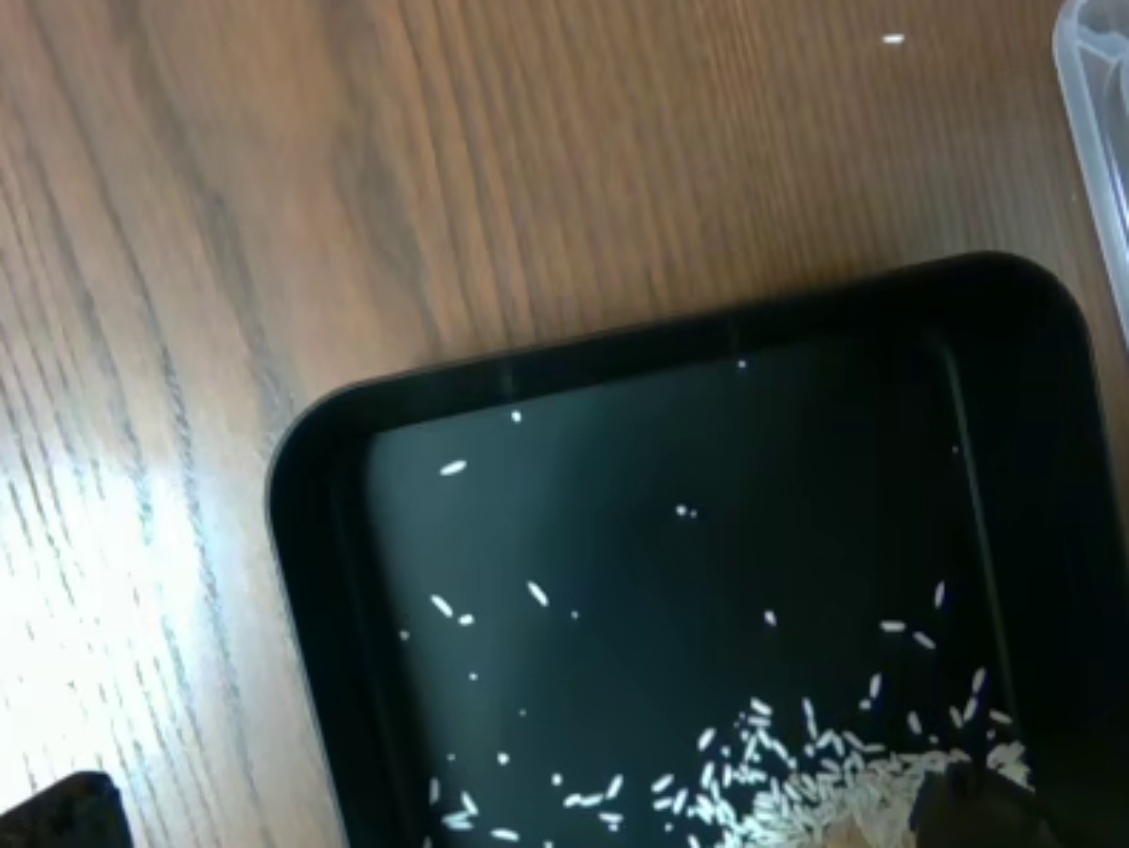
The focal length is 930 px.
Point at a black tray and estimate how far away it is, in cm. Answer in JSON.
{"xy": [863, 419], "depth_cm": 24.5}
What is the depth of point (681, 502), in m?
0.241
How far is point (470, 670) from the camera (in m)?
0.239
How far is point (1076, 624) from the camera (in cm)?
22.7
